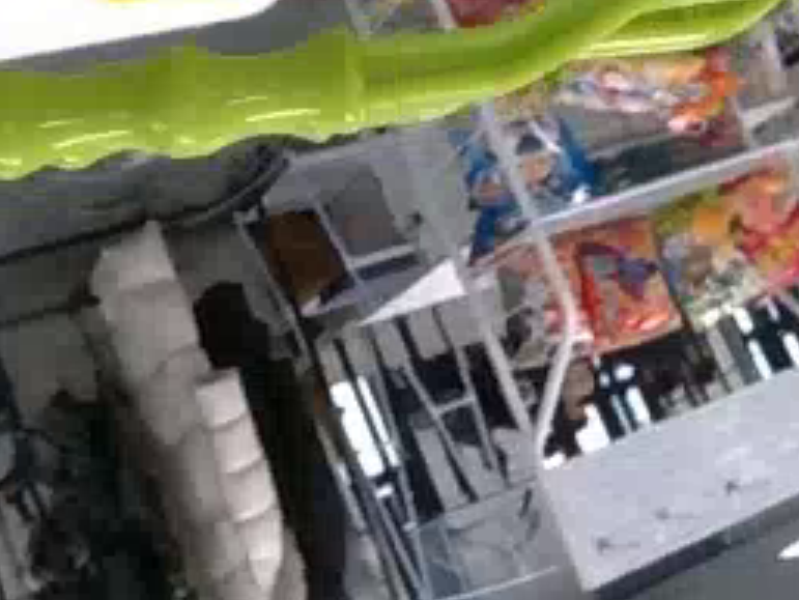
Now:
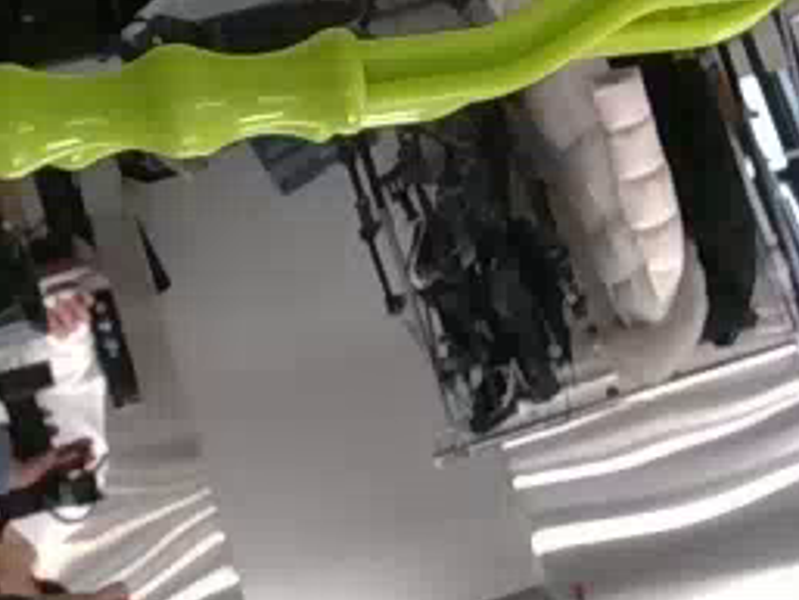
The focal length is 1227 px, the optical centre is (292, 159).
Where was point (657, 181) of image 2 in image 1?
[256, 472]
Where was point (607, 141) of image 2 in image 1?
[210, 437]
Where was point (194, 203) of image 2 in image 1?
out of view
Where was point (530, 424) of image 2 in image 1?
out of view
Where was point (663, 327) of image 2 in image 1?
out of view
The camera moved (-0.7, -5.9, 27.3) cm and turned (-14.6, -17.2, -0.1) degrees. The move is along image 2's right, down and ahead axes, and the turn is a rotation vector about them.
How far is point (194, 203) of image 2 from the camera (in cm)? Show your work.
In image 1: out of view, so can't triangulate
Depth ~ 511.3 cm
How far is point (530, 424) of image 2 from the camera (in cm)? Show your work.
In image 1: out of view, so can't triangulate
Depth ~ 366.6 cm
